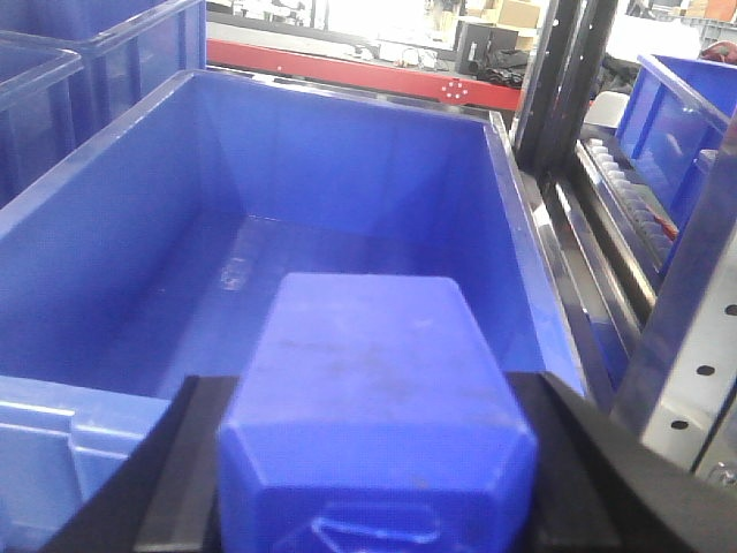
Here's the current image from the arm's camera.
- From this vantage point, how far off is the spot at pixel (503, 452)? In cm, please. A rough figure will do.
- Approx. 7 cm
- Tell me if the spot at pixel (489, 54) is farther away than the spot at pixel (99, 516). Yes or no?
- Yes
- distance camera the spot at pixel (453, 233)
In cm, please. A rough figure will do.
- Approx. 68 cm
- What depth does the camera see the spot at pixel (582, 455) at? In cm, please. A rough figure will do.
- Approx. 8 cm
- Camera-wise, the spot at pixel (461, 121) or the spot at pixel (165, 466), which is closer?
- The spot at pixel (165, 466)
